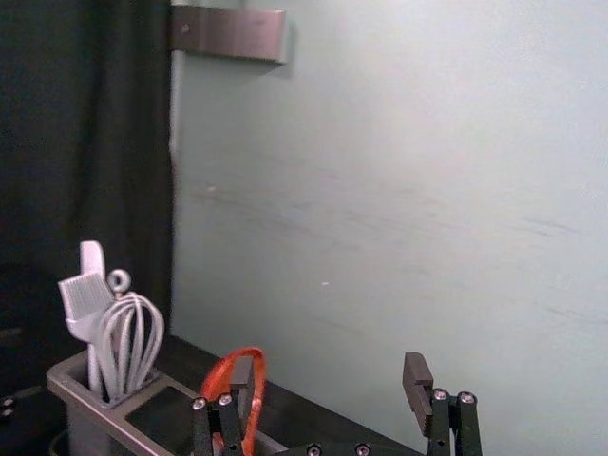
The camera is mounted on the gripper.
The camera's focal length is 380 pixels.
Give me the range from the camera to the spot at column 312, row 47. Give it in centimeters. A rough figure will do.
72
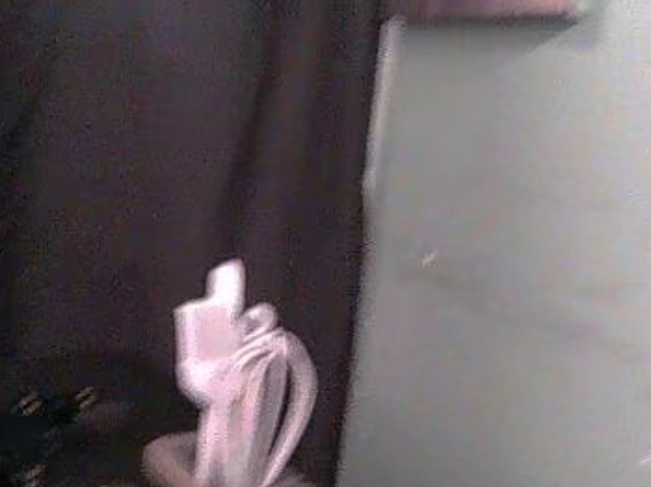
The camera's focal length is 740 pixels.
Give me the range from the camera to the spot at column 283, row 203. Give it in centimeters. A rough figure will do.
101
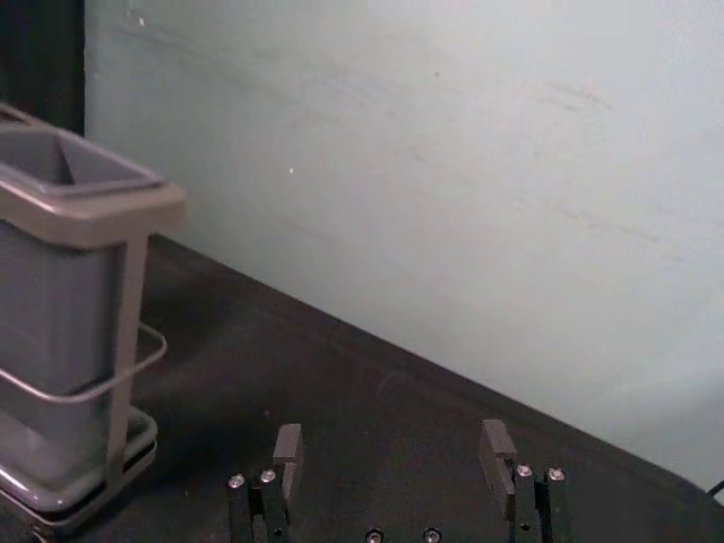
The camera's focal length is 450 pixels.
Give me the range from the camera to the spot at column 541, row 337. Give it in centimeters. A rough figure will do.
70
